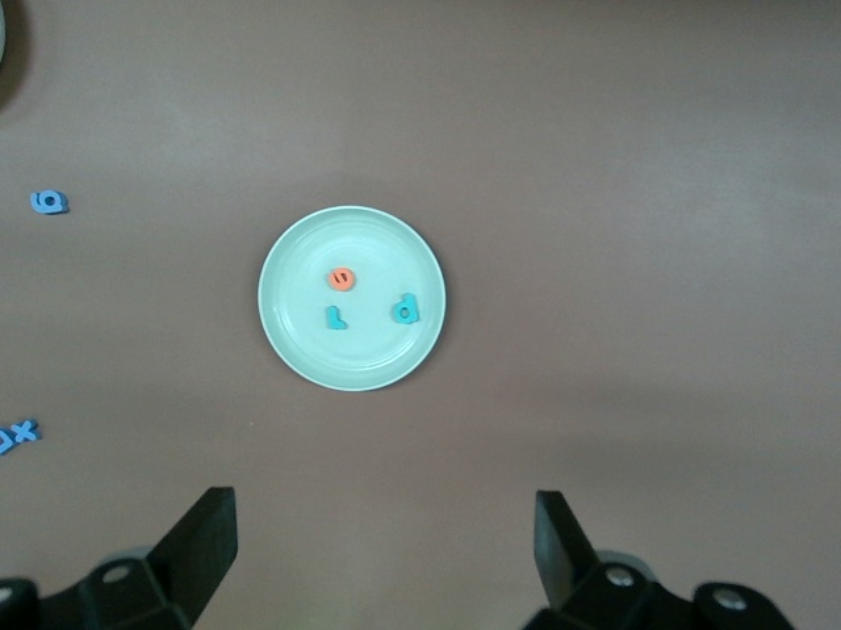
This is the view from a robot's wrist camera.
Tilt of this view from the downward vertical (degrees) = 8
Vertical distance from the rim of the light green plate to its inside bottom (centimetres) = 2.1
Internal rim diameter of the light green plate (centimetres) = 18.8
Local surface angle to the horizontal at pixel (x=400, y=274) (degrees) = 2
